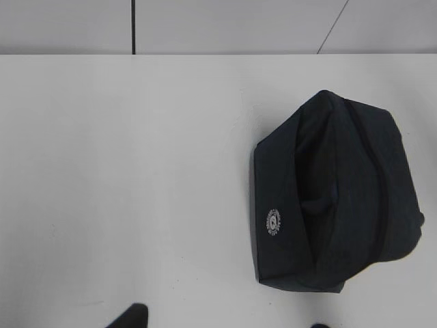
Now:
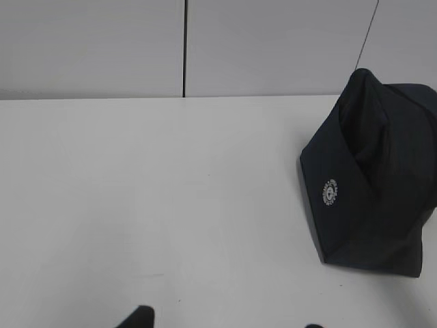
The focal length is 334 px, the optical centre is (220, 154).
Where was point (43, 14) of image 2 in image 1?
out of view
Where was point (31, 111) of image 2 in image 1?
out of view
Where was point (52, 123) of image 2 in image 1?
out of view
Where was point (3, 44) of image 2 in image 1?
out of view
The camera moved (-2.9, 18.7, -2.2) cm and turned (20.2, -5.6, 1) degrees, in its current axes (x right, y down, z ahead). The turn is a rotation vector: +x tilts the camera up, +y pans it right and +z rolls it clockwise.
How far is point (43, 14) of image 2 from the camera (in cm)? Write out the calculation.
In image 1: out of view, so can't triangulate
Estimated depth ~ 47.4 cm
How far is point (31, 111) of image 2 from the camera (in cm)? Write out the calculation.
In image 1: out of view, so can't triangulate
Estimated depth ~ 52.7 cm
